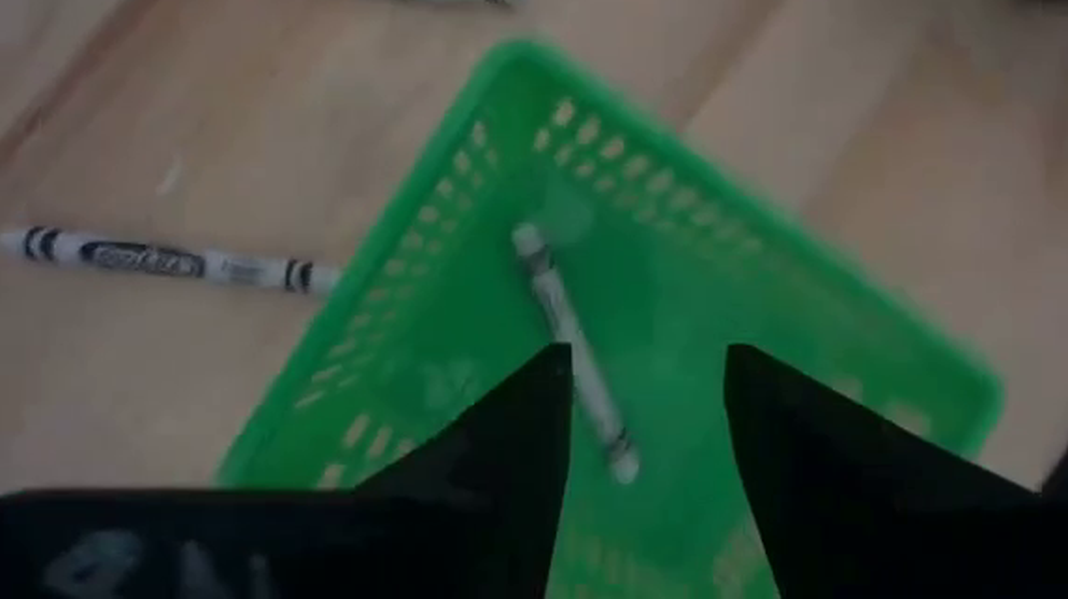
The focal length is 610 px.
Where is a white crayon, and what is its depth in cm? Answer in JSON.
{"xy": [533, 250], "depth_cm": 17.3}
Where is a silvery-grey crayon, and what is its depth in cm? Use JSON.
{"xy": [81, 250], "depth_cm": 15.4}
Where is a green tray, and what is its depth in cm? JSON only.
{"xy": [695, 273], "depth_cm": 18.9}
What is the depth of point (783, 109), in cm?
19.5
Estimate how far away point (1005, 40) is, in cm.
21.0
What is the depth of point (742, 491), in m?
0.20
